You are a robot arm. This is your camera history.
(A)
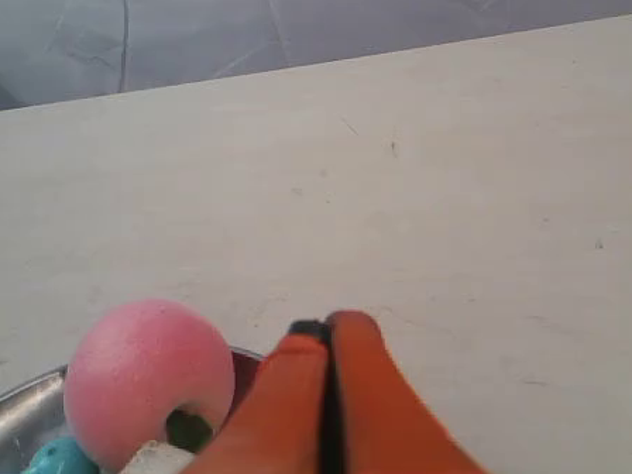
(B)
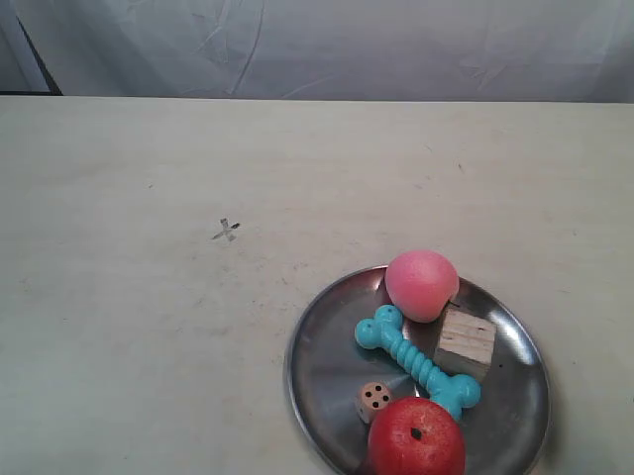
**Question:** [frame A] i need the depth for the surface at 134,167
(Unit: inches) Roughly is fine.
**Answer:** 23

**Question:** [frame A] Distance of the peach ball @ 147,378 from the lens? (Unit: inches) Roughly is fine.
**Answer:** 12

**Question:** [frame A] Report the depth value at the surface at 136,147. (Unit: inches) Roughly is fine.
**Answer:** 25

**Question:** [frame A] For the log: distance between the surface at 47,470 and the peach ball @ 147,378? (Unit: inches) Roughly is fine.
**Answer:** 3

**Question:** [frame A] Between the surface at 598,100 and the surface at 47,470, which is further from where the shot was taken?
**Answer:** surface at 598,100

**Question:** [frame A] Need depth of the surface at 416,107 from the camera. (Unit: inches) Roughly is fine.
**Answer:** 22

